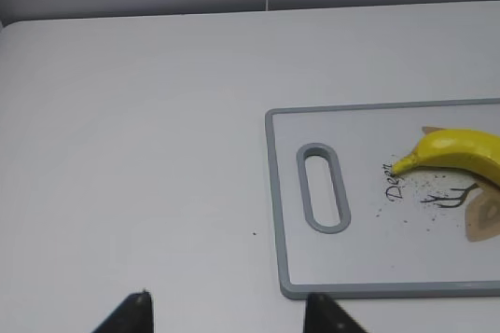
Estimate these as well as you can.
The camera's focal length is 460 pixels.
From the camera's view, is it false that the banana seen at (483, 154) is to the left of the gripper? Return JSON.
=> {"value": "yes"}
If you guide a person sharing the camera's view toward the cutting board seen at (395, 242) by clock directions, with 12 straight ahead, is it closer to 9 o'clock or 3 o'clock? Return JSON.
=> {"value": "3 o'clock"}
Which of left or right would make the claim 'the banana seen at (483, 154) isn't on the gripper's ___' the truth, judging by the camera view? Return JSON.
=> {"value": "left"}
